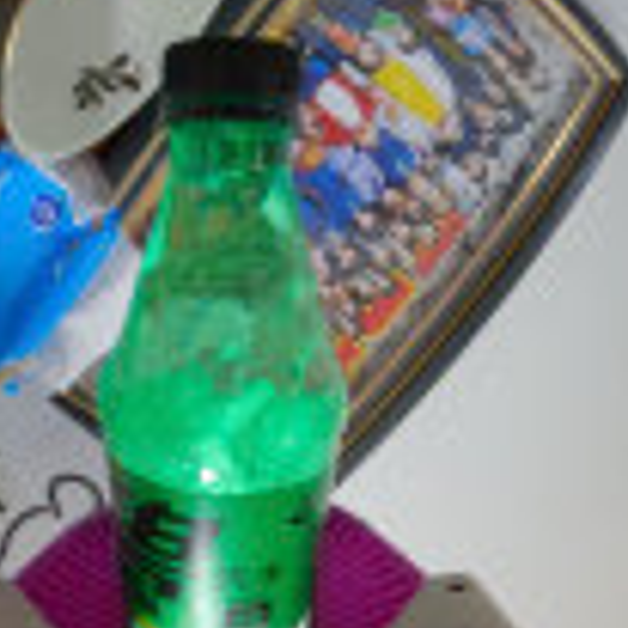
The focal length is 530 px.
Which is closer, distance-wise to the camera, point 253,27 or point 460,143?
point 253,27

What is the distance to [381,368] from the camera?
49.8cm

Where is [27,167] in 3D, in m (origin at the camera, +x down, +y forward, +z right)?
(-0.076, 0.238, -0.145)

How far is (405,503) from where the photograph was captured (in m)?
0.601

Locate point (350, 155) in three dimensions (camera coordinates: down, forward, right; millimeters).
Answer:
(-130, 428, 33)

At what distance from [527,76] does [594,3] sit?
175 mm

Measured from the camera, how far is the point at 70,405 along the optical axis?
443mm

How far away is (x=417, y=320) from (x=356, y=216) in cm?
11.5

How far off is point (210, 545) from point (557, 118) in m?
0.495

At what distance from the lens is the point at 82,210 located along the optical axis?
0.252 metres

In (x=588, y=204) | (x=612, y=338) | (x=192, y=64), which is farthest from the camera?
(x=612, y=338)

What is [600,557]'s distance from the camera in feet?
2.131

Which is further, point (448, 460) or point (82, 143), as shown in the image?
point (448, 460)

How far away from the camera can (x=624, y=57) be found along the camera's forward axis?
16.18 inches

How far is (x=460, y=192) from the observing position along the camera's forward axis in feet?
1.506

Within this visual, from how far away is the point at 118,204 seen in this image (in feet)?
1.321

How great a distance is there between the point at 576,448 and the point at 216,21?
60.4cm

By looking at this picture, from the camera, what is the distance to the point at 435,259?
0.478 metres

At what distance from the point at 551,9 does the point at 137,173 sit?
40.7cm

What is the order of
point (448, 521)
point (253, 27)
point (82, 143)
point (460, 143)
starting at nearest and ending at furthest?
point (82, 143) < point (253, 27) < point (460, 143) < point (448, 521)

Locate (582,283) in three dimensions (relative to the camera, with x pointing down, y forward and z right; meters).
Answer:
(-0.031, 0.536, 0.301)

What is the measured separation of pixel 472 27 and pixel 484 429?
41.7 cm

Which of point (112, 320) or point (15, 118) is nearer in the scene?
point (15, 118)
